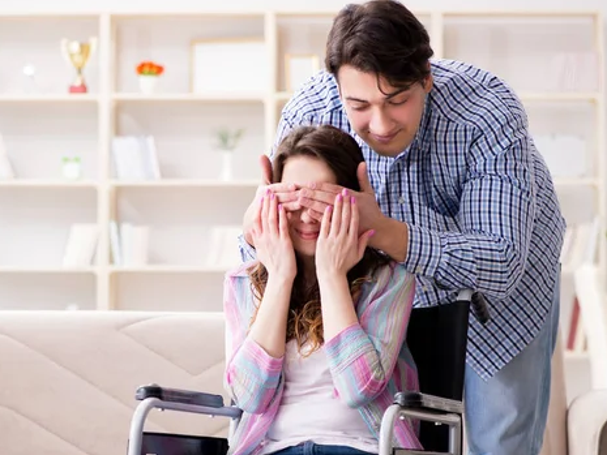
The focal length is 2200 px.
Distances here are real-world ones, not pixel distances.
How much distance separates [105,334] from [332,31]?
222cm

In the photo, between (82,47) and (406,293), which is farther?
(82,47)

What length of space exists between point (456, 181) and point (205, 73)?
717cm

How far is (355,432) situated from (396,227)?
330 mm

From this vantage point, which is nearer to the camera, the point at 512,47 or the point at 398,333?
the point at 398,333

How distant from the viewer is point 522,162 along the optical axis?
370cm

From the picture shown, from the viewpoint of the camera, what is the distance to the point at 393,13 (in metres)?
3.50

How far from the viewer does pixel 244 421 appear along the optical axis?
355 centimetres

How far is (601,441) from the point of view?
5026 mm

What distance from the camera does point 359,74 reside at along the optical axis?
345cm

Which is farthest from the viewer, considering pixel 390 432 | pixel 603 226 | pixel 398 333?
pixel 603 226

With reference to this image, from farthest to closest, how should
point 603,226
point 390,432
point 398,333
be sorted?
1. point 603,226
2. point 398,333
3. point 390,432

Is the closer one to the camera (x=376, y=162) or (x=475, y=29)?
(x=376, y=162)

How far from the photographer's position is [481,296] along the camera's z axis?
3.65 m

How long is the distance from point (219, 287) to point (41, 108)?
128 cm

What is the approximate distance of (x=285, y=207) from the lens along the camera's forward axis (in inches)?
136

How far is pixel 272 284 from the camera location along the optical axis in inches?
139

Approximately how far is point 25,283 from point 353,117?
25.2 feet

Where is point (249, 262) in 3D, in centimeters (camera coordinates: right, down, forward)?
(-9, 6, 381)

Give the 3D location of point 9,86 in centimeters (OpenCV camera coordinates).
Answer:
(-149, -72, 1116)

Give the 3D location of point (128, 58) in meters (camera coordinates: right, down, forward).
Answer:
(-0.89, -0.86, 11.17)

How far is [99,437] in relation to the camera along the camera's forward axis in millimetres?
5517

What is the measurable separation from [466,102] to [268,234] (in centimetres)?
53
